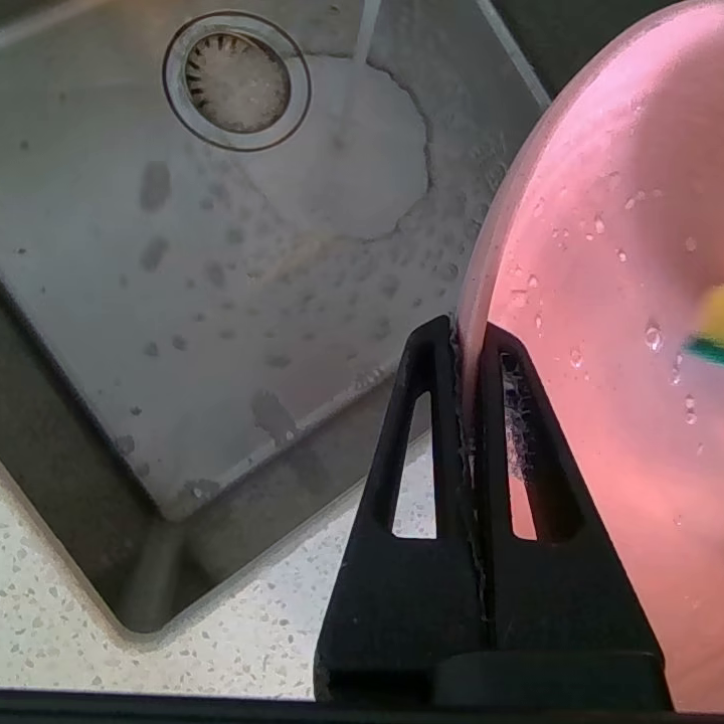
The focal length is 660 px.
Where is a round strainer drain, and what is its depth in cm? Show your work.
Location: (236, 78)
Edges: (164, 81), (309, 81)
Size in the image = 309 − 164 = 145 px
Real size ≈ 11.3 cm
Depth = focal length × real size / size in the image = 660 × 11.3 / 145 = 51.4 cm
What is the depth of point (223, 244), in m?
0.50
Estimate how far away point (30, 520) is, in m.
0.28
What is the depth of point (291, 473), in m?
0.47
